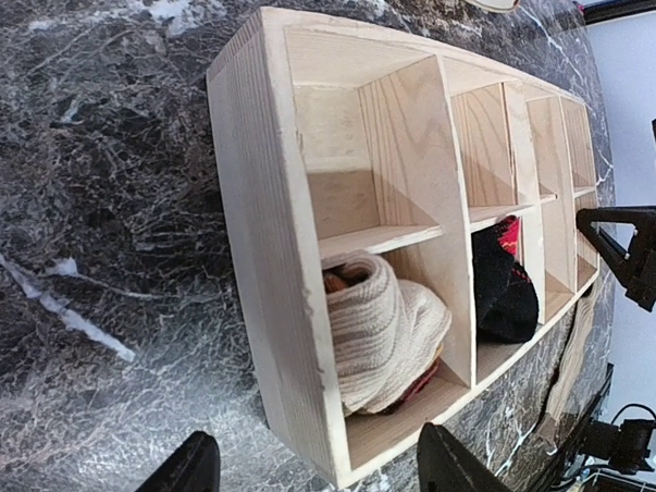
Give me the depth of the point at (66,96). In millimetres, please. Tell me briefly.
The distance between the lens and the point at (66,96) is 104 millimetres.
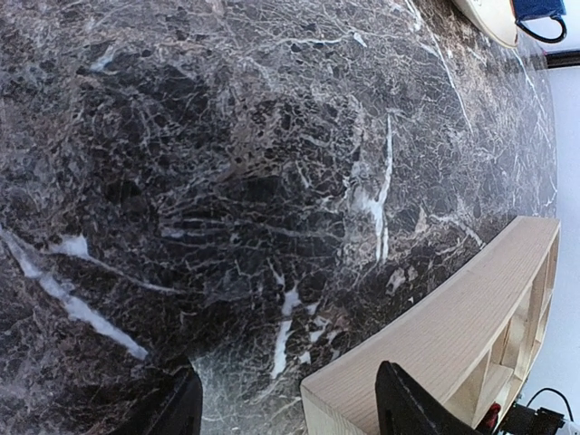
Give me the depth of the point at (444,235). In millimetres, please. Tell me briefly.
The distance between the lens and the point at (444,235) is 178 millimetres.
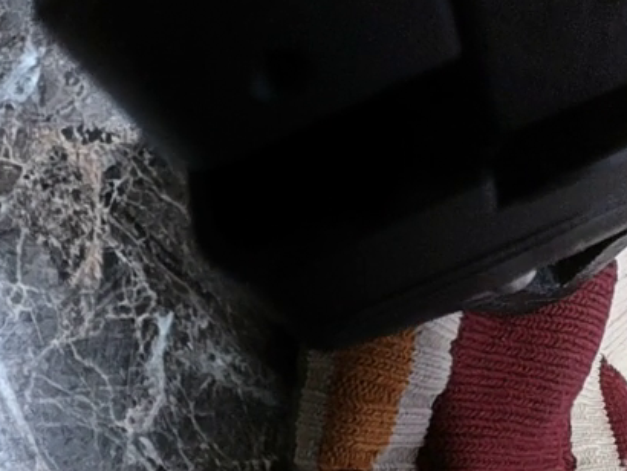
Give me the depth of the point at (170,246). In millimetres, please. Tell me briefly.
The distance between the lens and the point at (170,246) is 107 millimetres.
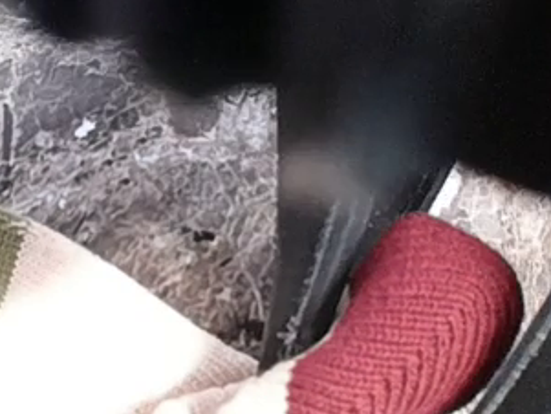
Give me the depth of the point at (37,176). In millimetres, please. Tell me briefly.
The distance between the lens and the point at (37,176) is 136 millimetres.
